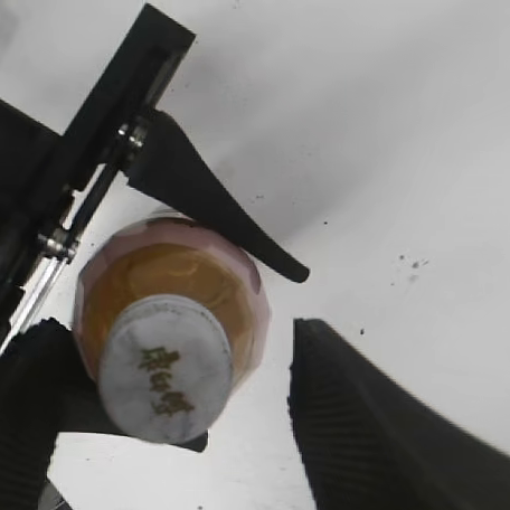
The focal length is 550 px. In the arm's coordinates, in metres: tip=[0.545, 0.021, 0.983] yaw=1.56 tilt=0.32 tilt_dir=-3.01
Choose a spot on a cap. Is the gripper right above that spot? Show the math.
Cap: pixel (164, 372)
Spot straight below the gripper: (178, 362)
Error right in the picture ~ -0.002 m
Error up in the picture ~ 0.002 m
Picture right, in the arm's axes = (cos(yaw), sin(yaw)) = (cos(1.56), sin(1.56)) = (0.011, 1.000)
Picture up, in the arm's axes = (-sin(yaw), cos(yaw)) = (-1.000, 0.011)
Move = error right * picture right + error up * picture up = -0.002 * (0.011, 1.000) + 0.002 * (-1.000, 0.011) = (-0.002, -0.002) m
Goal = tip + move = (0.545, 0.021) + (-0.002, -0.002) = (0.543, 0.019) m
Length of the move = sqrt((-0.002)**2 + (-0.002)**2) = 0.003 m
Lined up (within 0.02 m)? 0.003 < 0.02, so yes
